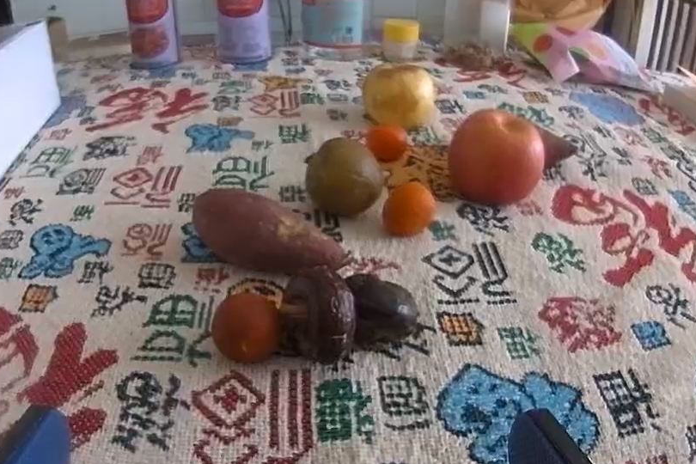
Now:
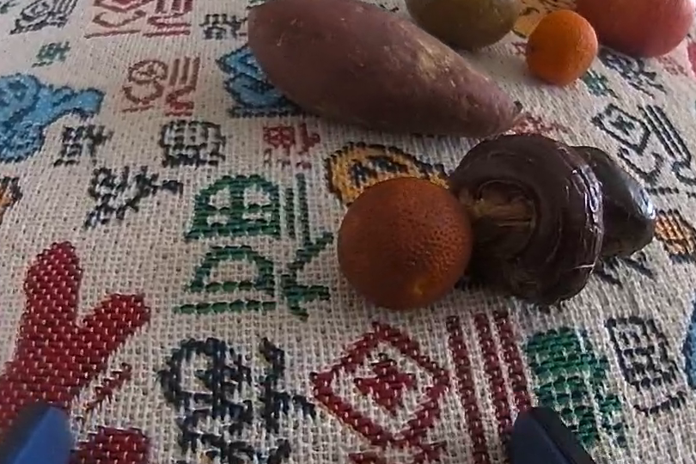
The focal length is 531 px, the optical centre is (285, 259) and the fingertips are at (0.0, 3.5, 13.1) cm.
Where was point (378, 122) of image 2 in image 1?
[262, 267]
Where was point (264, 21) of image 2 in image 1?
[199, 207]
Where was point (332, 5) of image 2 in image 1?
[235, 197]
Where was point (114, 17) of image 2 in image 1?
[124, 191]
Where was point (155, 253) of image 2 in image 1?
[126, 331]
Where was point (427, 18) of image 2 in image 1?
[315, 196]
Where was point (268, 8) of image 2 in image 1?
[203, 197]
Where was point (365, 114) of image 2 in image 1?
[253, 263]
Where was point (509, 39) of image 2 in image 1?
[378, 206]
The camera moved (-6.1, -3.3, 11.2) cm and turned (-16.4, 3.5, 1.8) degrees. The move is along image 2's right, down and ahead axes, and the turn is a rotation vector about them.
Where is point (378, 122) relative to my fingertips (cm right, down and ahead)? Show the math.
Same point in image 1: (262, 267)
Lens distortion: small
With the camera's turn undone = (262, 267) rotated by (16.4, -3.5, -1.8) degrees = (225, 112)
Disparity in x = 225 - 378 = -153 px
Pixels from centre = 225 - 285 = -60 px
Depth = (focal length * move right - pixels from centre * move ahead) / disparity = (531 * (-6.1) - (-60) * 11.2) / (-153) = (-3239.1 - (-672)) / (-153) = -2567.1 / (-153) = 16.8 cm
Right of the camera: about 3.0 cm
Down from the camera: about -4.5 cm
Offset = (right, down, depth) - fingertips = (3.0, -4.5, 16.8) - (0.0, 3.5, 13.1) = (3.0, -8.0, 3.7) cm
Would the fingertips close on that exact spot? no
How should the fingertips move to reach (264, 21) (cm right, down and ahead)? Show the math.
Same point in image 1: (199, 207)
Lens distortion: large, but it mostly cancels out here
With the camera's turn undone = (199, 207) rotated by (16.4, -3.5, -1.8) degrees = (153, 46)
Disparity in x = 153 - 264 = -111 px
Pixels from centre = 153 - 285 = -132 px
Depth = (focal length * move right - pixels from centre * move ahead) / disparity = (531 * (-6.1) - (-132) * 11.2) / (-111) = (-3239.1 - (-1478.4)) / (-111) = -1760.7 / (-111) = 15.9 cm
Right of the camera: about -0.7 cm
Down from the camera: about -7.6 cm
Offset = (right, down, depth) - fingertips = (-0.7, -7.6, 15.9) - (0.0, 3.5, 13.1) = (-0.7, -11.1, 2.8) cm
Would the fingertips close on that exact spot? no
